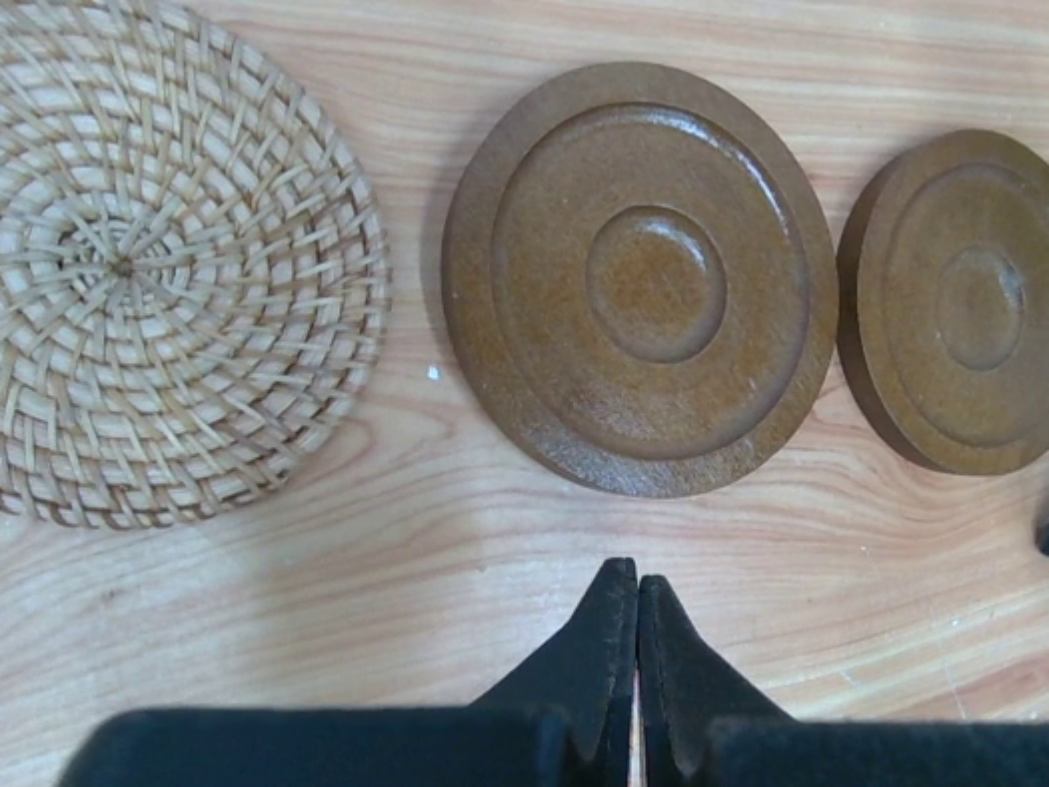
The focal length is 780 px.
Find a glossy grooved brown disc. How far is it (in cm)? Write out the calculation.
Position in the image: (638, 278)
Edge pixels: (639, 64), (639, 494)
Span in pixels = 494 − 64 = 430 px
True span ≈ 10.7 cm
Depth = focal length × true span / span in pixels = 780 × 10.7 / 430 = 19.4 cm
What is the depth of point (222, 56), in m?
0.160
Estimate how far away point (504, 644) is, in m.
0.197
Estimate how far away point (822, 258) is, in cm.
21.8
